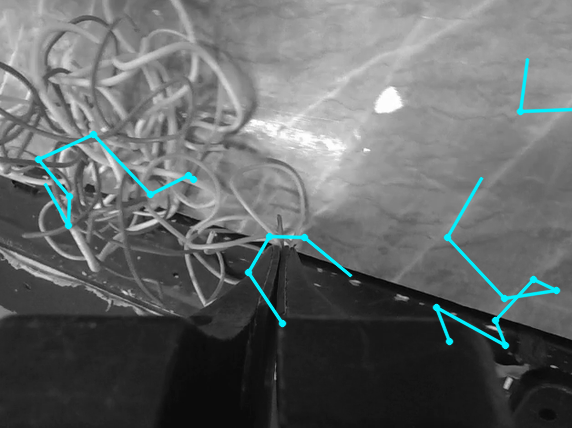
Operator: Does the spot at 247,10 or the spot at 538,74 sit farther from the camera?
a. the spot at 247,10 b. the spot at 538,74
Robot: a
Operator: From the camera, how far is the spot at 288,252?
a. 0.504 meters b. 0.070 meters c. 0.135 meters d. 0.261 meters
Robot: c
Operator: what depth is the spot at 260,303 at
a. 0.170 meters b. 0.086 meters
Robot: b
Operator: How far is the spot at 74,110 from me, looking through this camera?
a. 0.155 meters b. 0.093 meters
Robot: a
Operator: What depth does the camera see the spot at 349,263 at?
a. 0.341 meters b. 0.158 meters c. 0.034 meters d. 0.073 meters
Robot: b
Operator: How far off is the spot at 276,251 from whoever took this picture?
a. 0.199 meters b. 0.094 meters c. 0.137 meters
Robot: c
